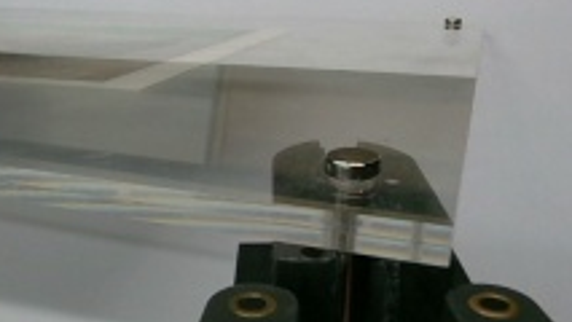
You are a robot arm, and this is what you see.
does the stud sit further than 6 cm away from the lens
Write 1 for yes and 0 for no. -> 1
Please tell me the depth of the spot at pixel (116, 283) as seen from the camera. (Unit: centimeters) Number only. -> 19.4
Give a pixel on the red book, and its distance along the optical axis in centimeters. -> not in this picture
